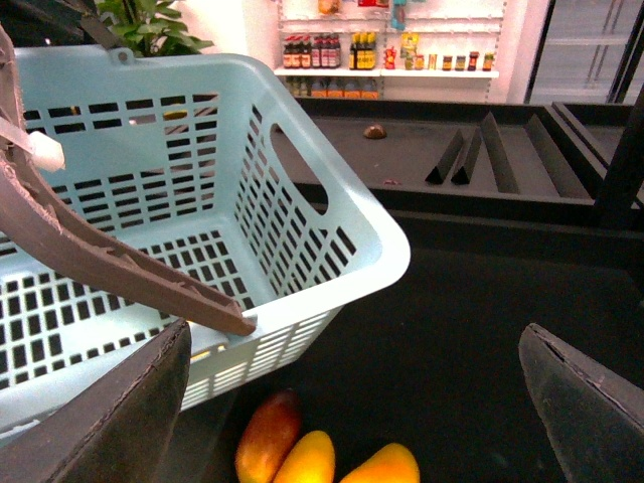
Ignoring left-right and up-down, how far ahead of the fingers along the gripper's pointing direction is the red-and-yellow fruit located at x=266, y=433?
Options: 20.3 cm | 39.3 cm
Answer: 20.3 cm
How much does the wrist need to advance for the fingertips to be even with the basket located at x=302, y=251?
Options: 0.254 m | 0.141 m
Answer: 0.254 m
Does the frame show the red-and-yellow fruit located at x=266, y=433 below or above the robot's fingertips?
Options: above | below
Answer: below
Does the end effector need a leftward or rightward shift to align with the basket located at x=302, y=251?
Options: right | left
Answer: left
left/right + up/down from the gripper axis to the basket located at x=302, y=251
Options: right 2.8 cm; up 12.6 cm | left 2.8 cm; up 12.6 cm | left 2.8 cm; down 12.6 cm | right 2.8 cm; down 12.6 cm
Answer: left 2.8 cm; down 12.6 cm
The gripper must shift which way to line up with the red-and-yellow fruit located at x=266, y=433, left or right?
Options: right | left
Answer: left
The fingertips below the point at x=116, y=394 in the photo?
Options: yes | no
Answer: no
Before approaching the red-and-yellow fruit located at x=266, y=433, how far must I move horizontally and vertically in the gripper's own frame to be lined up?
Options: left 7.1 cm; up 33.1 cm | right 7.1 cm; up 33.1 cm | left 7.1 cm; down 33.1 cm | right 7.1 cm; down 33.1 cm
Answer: left 7.1 cm; down 33.1 cm
